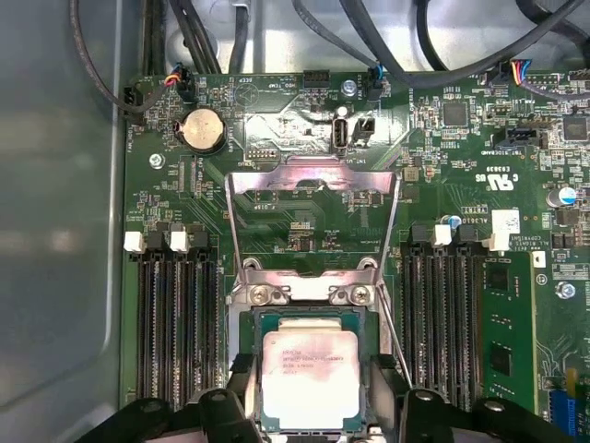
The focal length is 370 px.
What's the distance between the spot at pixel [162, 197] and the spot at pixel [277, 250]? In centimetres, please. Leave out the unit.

6

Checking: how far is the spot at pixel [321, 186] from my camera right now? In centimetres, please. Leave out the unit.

18

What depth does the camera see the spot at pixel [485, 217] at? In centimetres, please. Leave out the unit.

17

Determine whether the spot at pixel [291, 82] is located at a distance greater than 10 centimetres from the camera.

yes

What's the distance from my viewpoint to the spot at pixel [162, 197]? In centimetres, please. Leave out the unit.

18

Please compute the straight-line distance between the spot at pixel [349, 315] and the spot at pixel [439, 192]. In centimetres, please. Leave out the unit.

7

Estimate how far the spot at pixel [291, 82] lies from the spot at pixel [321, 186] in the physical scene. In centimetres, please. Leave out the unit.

5

